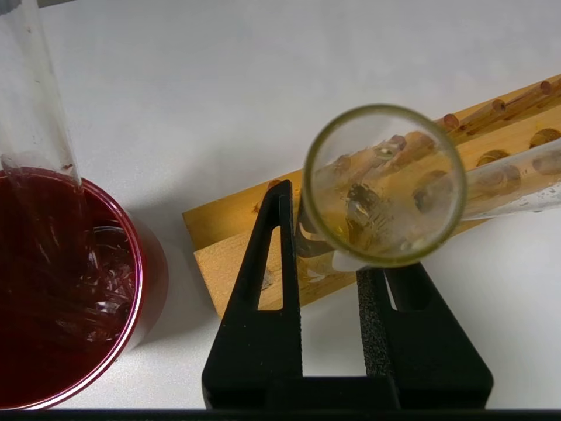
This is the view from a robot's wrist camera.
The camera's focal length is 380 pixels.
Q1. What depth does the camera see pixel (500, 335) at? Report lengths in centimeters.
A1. about 23.8 cm

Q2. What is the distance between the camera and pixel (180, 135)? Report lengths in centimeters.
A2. about 23.2 cm

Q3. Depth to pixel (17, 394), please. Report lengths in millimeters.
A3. about 129 mm

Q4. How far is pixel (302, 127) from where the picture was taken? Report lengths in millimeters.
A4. about 243 mm

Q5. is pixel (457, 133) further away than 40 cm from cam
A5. nope

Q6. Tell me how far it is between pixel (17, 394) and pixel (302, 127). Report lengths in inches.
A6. about 7.6 in

